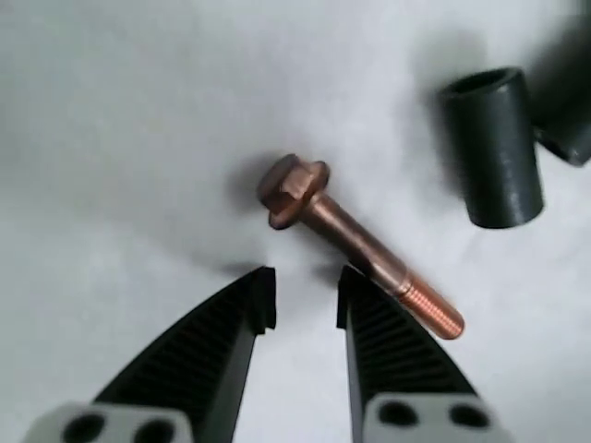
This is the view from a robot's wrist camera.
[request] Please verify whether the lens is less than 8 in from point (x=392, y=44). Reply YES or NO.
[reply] YES
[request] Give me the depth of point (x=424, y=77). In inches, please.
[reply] 4.2 in
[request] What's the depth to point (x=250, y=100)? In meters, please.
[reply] 0.109 m
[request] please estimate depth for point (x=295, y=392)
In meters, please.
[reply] 0.146 m
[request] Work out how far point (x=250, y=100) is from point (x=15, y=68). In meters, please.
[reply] 0.059 m
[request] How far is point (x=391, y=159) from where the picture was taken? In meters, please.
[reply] 0.115 m
